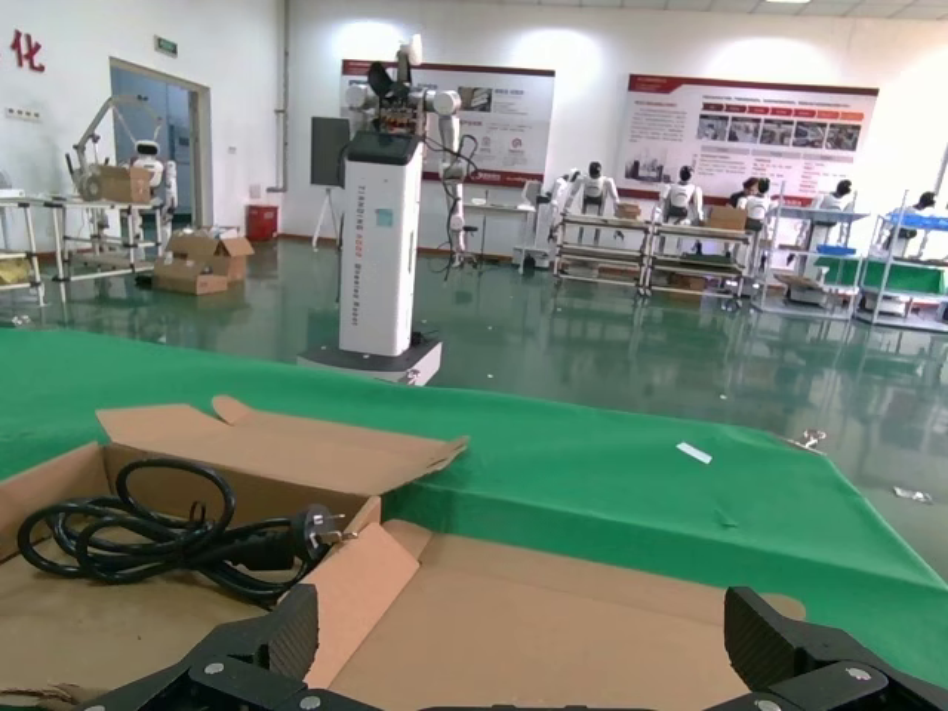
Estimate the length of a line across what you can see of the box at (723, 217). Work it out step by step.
Physical size ≈ 33.8 cm
Opposite edges: (708, 215), (745, 220)
Size in pixels = sqrt((745 - 708)^2 + (220 - 215)^2) = 37 px
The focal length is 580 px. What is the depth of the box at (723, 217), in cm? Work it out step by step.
Distance from the camera = focal length * physical size / size in pixels = 580 * 33.8 / 37 = 529.8 cm
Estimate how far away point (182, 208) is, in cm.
603.7
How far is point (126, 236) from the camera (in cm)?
491.9
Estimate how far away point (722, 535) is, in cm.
48.4
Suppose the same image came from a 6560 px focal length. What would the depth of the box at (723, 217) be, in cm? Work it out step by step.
Distance from the camera = focal length * physical size / size in pixels = 6560 * 33.8 / 37 = 5992.6 cm
